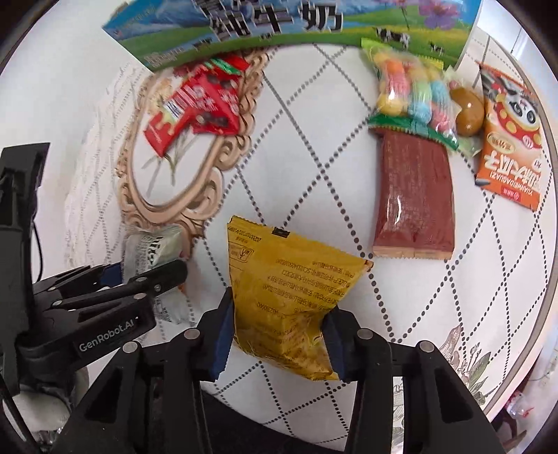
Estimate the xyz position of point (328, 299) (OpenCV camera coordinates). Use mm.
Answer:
(22, 26, 88)

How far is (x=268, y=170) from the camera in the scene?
0.146 metres

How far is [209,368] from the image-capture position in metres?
0.062

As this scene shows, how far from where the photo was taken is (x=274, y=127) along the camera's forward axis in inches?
5.71

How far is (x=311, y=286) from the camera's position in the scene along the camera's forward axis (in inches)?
3.46

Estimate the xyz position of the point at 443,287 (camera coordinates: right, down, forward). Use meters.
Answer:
(0.104, 0.031, 0.104)

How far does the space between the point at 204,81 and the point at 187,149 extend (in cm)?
7.7

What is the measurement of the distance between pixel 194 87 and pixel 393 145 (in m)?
0.193

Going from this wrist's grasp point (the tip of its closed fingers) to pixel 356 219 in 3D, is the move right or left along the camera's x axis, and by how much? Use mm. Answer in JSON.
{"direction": "right", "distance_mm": 47}

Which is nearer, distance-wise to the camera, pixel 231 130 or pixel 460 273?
pixel 460 273

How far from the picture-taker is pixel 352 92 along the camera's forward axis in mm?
126

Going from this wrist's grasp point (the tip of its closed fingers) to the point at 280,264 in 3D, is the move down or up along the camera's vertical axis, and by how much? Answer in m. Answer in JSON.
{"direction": "up", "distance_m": 0.025}

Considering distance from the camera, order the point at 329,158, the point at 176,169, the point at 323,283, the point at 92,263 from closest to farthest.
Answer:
the point at 323,283 < the point at 329,158 < the point at 176,169 < the point at 92,263

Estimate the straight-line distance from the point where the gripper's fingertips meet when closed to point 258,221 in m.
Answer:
0.053

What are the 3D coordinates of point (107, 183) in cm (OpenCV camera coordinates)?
(-23.5, -7.5, 22.4)

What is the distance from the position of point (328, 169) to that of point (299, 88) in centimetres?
7.5

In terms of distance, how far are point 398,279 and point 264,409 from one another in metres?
0.165

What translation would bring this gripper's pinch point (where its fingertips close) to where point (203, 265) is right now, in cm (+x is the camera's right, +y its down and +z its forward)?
(-6.1, -1.4, 3.7)

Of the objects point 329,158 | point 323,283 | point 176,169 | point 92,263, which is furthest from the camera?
point 92,263

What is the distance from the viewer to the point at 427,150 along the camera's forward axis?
4.13 inches

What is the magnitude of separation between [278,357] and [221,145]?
0.157 m

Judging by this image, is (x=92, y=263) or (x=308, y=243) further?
(x=92, y=263)

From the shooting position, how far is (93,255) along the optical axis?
0.237 meters

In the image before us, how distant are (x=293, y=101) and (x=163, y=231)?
150 mm

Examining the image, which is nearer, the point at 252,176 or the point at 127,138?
the point at 252,176

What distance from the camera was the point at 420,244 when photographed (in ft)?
0.352

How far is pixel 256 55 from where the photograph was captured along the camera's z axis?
0.501 feet
